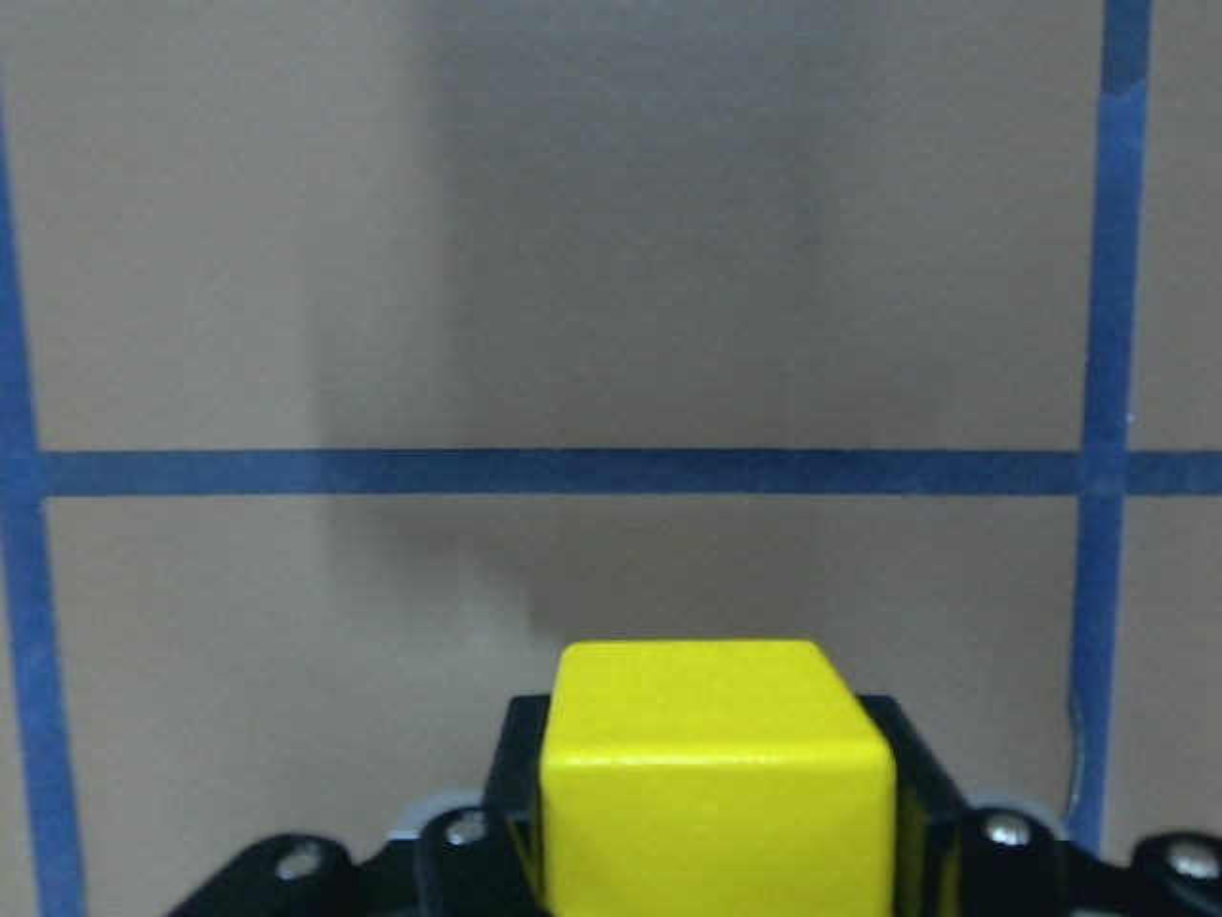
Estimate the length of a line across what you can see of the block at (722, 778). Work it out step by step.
Physical span ≈ 5.0 cm
Edge pixels: (541, 778), (894, 778)
Span in the image = 894 − 541 = 353 px
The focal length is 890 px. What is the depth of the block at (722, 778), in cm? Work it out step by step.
Depth = focal length × physical span ÷ span in the image = 890 × 5.0 ÷ 353 = 12.6 cm
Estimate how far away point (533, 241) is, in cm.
19.0
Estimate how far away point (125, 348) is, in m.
0.192
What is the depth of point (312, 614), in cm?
19.9
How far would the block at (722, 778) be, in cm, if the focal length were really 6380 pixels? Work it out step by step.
Depth = focal length × physical span ÷ span in the image = 6380 × 5.0 ÷ 353 = 90.4 cm
